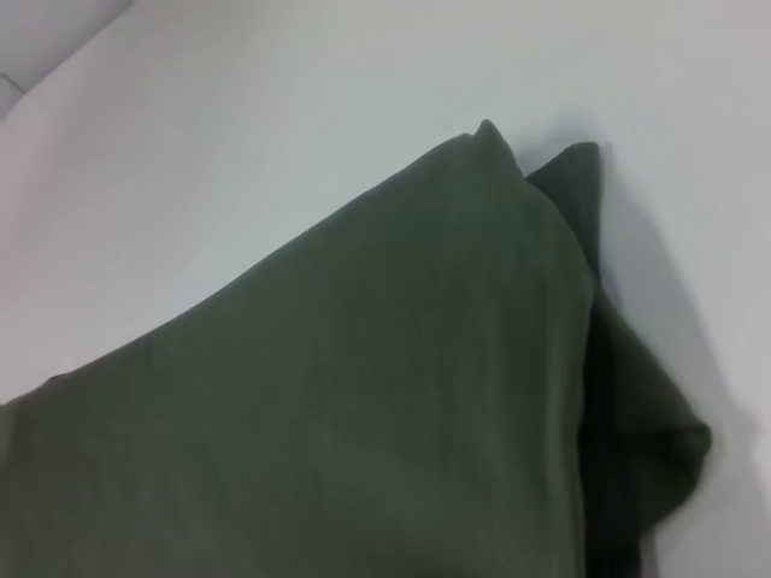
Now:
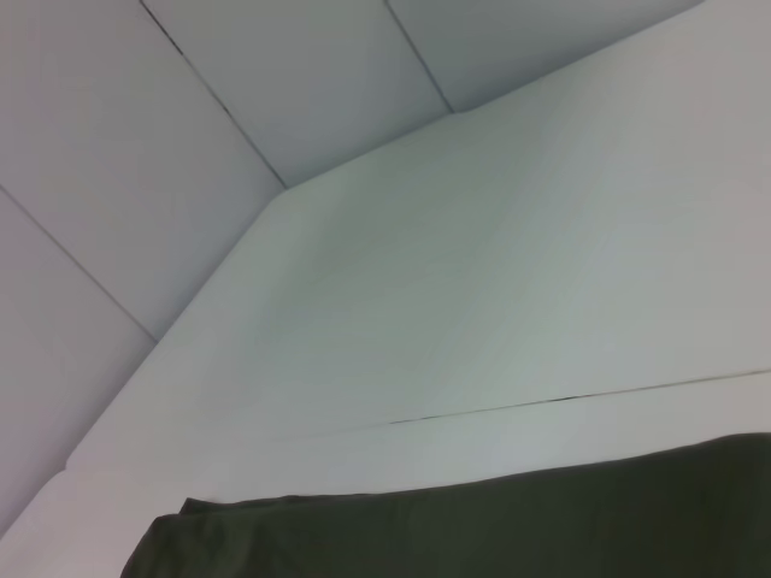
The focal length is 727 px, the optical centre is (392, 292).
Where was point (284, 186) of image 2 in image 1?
[23, 91]
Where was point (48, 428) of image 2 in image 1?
out of view
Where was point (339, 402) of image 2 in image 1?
[96, 277]
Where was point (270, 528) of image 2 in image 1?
[38, 414]
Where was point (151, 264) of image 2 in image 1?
out of view
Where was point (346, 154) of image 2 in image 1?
[79, 40]
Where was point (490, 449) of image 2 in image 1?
[241, 264]
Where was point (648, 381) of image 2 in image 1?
[374, 151]
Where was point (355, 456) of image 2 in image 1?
[117, 319]
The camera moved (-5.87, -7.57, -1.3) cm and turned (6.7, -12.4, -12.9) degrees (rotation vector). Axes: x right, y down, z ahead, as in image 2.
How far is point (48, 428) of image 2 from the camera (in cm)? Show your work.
Match in image 1: out of view, so can't triangulate
Depth ≈ 94.4 cm
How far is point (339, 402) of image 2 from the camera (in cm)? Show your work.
Match in image 1: (96, 277)
Lens distortion: small
With the camera's turn undone = (96, 277) rotated by (-6.7, 12.4, 12.9) degrees = (267, 315)
Shift in y = 315 − 402 = -87 px
Pixels from centre = 315 − 292 = 23 px
Depth = (focal length × move down − pixels from centre × move ahead) / shift = (727 × (-7.57) − 23 × (-1.3)) / (-87) = (-5503.39 − (-29.9)) / (-87) = -5473.49 / (-87) = 62.9 cm
